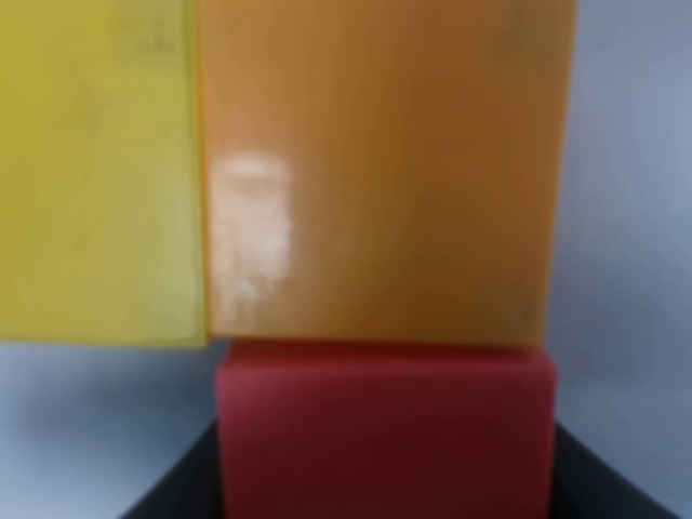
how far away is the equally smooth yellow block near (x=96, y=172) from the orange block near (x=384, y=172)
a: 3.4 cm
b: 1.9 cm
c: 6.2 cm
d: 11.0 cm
a: 3.4 cm
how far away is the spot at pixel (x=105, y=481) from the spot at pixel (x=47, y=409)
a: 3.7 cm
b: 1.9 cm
a: 3.7 cm
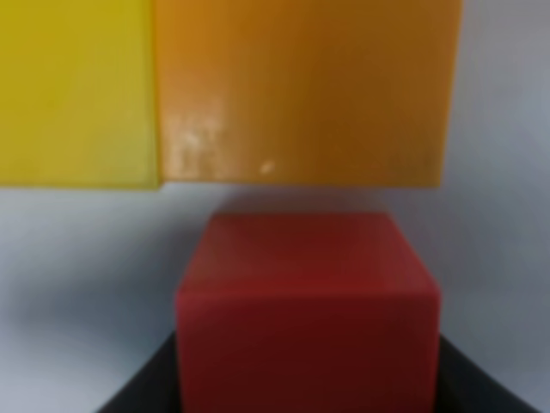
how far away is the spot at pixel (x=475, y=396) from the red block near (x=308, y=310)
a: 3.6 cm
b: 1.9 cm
a: 3.6 cm
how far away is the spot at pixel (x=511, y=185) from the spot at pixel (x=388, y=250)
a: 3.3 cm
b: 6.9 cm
a: 3.3 cm
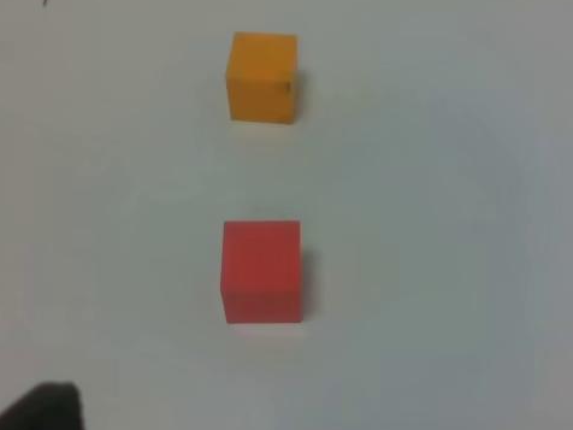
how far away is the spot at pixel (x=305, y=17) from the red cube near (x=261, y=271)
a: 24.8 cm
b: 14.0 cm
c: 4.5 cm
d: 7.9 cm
a: 24.8 cm
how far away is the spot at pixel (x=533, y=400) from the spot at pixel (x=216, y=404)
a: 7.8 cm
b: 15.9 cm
b: 15.9 cm
